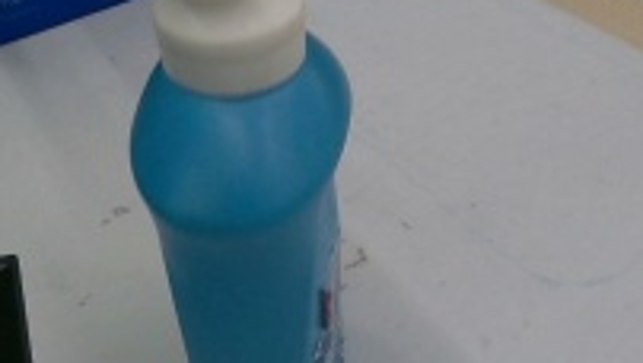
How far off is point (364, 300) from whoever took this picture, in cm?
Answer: 32.2 centimetres
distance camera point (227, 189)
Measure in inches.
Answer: 5.8 inches
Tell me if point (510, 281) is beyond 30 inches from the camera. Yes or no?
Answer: no
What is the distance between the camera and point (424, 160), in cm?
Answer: 39.1 centimetres
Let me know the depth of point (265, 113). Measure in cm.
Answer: 14.8 centimetres
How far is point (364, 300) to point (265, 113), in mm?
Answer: 190 millimetres
